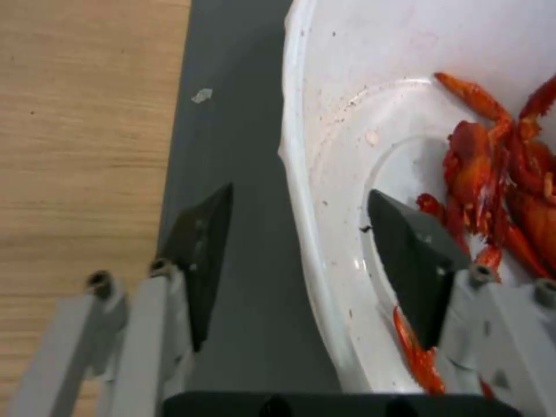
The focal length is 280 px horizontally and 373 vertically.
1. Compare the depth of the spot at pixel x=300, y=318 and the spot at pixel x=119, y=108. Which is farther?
The spot at pixel x=119, y=108.
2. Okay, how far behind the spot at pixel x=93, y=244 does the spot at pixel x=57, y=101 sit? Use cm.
2.7 centimetres.
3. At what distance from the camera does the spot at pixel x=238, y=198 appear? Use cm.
19.7 centimetres.
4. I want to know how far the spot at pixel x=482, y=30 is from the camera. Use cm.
18.4 centimetres.
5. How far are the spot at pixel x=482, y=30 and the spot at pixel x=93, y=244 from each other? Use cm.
27.6 centimetres.
